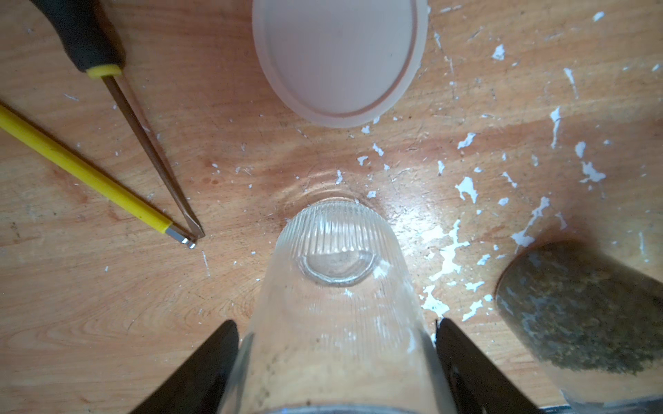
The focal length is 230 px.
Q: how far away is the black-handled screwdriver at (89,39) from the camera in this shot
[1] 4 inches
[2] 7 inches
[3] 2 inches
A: [1] 4 inches
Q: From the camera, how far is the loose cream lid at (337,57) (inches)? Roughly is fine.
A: 4 inches
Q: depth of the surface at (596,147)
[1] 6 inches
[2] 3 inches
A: [1] 6 inches
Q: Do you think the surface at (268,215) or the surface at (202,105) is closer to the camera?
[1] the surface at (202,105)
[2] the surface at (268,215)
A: [1] the surface at (202,105)
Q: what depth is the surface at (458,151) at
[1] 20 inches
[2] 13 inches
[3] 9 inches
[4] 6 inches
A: [4] 6 inches
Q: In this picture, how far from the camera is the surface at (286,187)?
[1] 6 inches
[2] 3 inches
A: [1] 6 inches
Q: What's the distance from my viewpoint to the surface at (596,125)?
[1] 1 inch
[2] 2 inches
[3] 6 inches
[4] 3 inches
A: [3] 6 inches
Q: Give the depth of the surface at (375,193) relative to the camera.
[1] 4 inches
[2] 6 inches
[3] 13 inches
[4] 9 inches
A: [2] 6 inches
